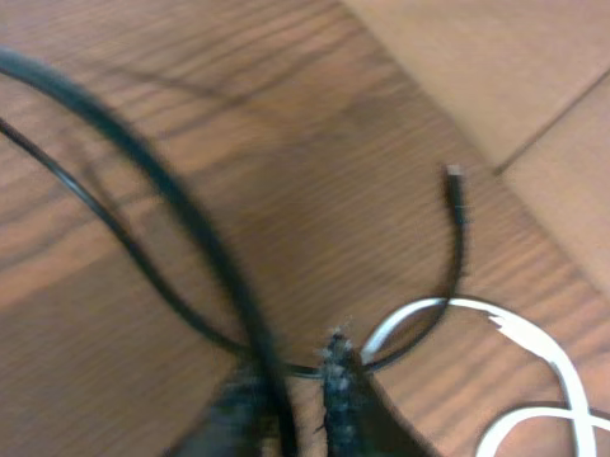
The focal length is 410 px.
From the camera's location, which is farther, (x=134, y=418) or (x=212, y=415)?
(x=134, y=418)

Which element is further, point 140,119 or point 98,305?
point 140,119

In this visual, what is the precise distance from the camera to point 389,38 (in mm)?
253

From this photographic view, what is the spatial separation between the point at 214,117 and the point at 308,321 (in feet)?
0.395

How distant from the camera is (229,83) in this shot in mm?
233

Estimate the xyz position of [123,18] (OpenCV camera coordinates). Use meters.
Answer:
(-0.109, -0.127, 0.242)

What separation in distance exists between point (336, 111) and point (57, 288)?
0.168 metres

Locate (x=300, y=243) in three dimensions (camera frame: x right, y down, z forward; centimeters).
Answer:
(-0.2, 0.7, 20.1)

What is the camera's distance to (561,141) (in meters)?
0.193

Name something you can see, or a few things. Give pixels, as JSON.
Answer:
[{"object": "white cable", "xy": [555, 353]}]

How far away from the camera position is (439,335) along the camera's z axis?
193mm

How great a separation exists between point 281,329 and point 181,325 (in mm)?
44

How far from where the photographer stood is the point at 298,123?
228 mm

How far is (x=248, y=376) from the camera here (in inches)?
2.91

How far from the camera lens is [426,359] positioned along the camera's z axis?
18.7cm

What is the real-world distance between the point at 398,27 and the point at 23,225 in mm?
227

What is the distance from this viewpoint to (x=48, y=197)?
0.193 meters

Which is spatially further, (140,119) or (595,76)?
(140,119)
